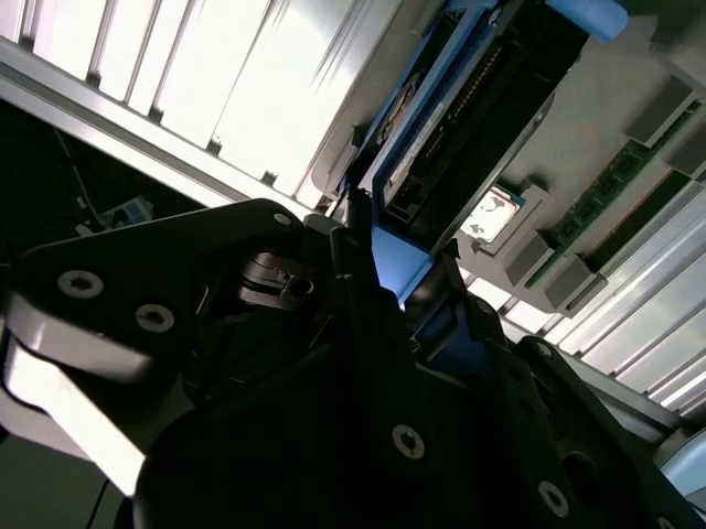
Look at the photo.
Prompt: How far from the camera would you say the disk seen at (474, 111) is, in centimeters?
Response: Roughly 12.6 cm.

Prompt: Which one is less deep in the scene, point (42, 21) or point (575, 332)?
Response: Point (42, 21), by the look of it.

Prompt: Next: point (502, 282) or point (22, 384), which is closer to the camera?
Response: Closer: point (22, 384)

Prompt: Need depth of point (252, 82) from the camera. [centimeters]
Response: 25.7 cm from the camera.

Prompt: Compute the norm of the vector from the disk seen at (474, 111) to point (252, 82). [centimeters]
Response: About 17.4 cm, straight-line.

Prompt: distance camera point (505, 175)
[centimeters]
Response: Estimated at 27.1 cm.

